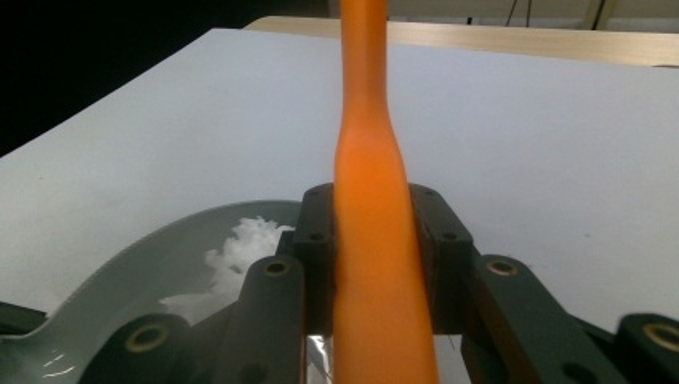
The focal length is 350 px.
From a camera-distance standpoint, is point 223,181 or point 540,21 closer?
point 223,181

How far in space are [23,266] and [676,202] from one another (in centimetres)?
41.3

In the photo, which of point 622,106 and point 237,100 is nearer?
point 622,106

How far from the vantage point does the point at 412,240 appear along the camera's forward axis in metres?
0.086

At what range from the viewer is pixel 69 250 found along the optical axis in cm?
25.1

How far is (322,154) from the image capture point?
0.885ft

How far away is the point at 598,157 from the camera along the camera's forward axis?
21.4cm

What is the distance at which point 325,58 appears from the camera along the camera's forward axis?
1.262 ft

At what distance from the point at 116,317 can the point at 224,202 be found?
0.321 feet

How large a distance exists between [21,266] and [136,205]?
0.085m

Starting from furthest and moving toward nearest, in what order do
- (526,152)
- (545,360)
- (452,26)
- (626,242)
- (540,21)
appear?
(540,21)
(452,26)
(526,152)
(626,242)
(545,360)

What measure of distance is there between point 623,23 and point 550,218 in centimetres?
135.8

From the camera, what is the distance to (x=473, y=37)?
1.291ft

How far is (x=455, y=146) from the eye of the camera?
0.246 meters

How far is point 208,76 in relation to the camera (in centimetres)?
41.6

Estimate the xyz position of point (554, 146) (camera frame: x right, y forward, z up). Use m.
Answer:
(0.142, 0.228, 0.030)

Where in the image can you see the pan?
(146, 272)

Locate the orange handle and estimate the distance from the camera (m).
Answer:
(377, 199), 0.093 m

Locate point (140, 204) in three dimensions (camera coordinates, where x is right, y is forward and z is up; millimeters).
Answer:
(-156, 272, -10)
